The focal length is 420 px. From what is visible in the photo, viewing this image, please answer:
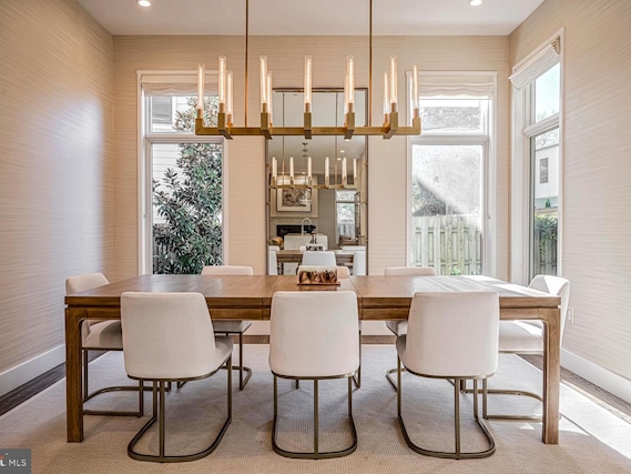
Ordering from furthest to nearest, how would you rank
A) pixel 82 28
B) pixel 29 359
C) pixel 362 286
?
pixel 82 28 > pixel 29 359 > pixel 362 286

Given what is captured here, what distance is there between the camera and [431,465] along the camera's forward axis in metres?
1.97

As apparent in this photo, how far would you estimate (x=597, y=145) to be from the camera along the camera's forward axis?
3.06m

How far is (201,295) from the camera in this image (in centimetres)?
192

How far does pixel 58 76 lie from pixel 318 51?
2.40 metres

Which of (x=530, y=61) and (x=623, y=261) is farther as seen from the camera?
(x=530, y=61)

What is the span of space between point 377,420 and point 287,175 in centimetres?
266

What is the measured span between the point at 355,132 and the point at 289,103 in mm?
1993

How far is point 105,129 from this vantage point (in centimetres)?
420

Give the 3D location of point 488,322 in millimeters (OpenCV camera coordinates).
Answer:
(797, 393, 1966)

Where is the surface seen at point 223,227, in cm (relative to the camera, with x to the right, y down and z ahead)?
(-97, -11, 446)

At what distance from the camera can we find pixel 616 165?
2.87 metres

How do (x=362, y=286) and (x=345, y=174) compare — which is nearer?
(x=362, y=286)

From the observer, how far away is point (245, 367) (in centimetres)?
322

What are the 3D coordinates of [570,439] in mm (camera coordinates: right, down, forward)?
(1323, 1047, 2221)

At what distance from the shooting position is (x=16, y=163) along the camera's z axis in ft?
9.68

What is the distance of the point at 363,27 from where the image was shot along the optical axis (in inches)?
165

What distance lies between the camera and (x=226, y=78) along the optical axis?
2.62 metres

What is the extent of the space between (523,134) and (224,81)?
3146 millimetres

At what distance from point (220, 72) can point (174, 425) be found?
2.02 meters

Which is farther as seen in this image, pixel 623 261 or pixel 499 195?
pixel 499 195

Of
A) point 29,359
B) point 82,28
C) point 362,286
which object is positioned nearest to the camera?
point 362,286

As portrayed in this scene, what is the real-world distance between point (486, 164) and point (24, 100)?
420cm
